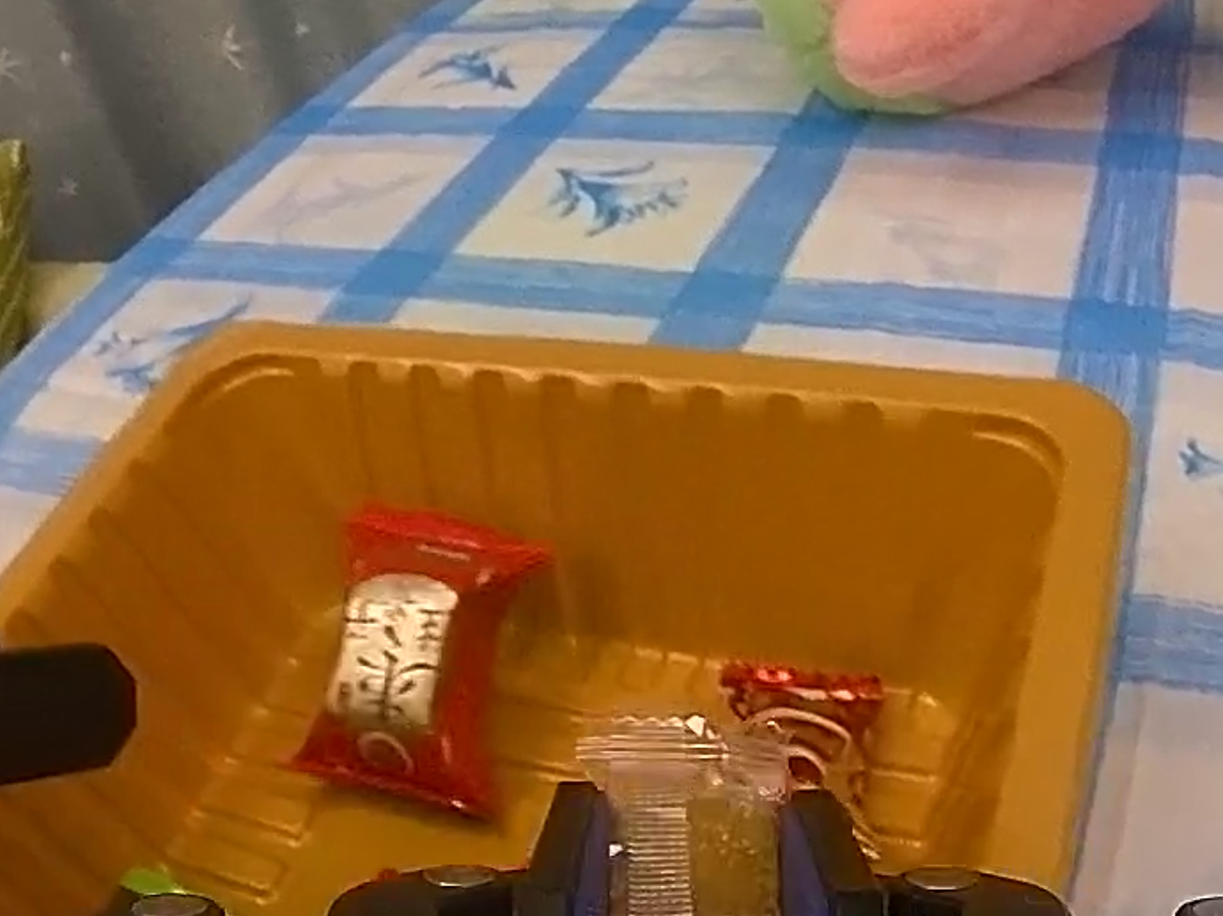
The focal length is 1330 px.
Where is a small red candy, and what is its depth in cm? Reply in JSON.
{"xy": [426, 585], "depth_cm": 27.4}
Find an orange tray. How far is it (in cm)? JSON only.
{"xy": [919, 528], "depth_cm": 26.2}
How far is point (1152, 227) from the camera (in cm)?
39.7
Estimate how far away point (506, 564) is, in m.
0.28
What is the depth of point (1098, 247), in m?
0.39
